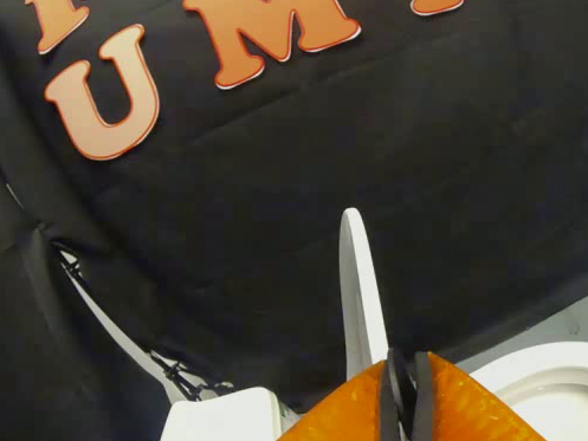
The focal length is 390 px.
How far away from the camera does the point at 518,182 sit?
3.574ft

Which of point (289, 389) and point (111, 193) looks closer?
point (111, 193)

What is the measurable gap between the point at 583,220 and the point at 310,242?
39.70 inches

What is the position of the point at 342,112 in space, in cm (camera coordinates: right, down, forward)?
(12.1, -33.3, 100.9)

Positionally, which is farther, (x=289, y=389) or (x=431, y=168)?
(x=289, y=389)

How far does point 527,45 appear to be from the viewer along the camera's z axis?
93.9cm

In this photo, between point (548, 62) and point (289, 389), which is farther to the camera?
point (289, 389)

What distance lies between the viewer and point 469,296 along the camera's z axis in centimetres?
123.7

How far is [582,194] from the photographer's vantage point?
110.2 centimetres

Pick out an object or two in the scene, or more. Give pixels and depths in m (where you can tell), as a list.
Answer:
- white toilet lid (359, 287)
- black curtain (465, 157): 1.061 m

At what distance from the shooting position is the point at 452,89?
38.98 inches

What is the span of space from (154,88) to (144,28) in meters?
0.20

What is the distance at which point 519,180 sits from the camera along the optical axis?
1.09m

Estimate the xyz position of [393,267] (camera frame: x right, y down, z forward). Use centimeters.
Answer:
(30.8, 17.3, 118.3)

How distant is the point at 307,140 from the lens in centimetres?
103.3

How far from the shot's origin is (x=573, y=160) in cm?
106.1

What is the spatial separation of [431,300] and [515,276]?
332mm

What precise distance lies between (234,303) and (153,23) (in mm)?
1003
